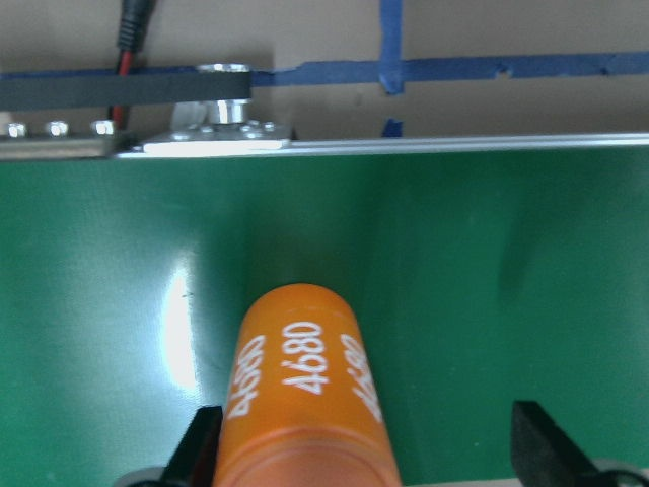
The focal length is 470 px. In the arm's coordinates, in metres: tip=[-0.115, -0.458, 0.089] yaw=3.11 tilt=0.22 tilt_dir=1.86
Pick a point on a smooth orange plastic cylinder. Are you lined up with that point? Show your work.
Smooth orange plastic cylinder: pixel (302, 420)
Spot straight below the gripper: (353, 364)
Error right in the image: about -0.020 m
Error up in the image: about 0.027 m (measured parallel to the ground, though from here the point appears below the landing spot)
Image right, in the arm's axes = (cos(yaw), sin(yaw)) = (cos(3.11), sin(3.11)) = (-1.000, 0.032)
Image up, in the arm's axes = (-sin(yaw), cos(yaw)) = (-0.032, -1.000)
Move = error right * image right + error up * image up = -0.020 * (-1.000, 0.032) + 0.027 * (-0.032, -1.000) = (0.019, -0.028) m
New position = tip + move = (-0.115, -0.458) + (0.019, -0.028) = (-0.096, -0.486) m
Length of the move = sqrt(0.019^2 + (-0.028)^2) = 0.034 m
Lined up (within 0.02 m)? 0.034 >= 0.02, so no
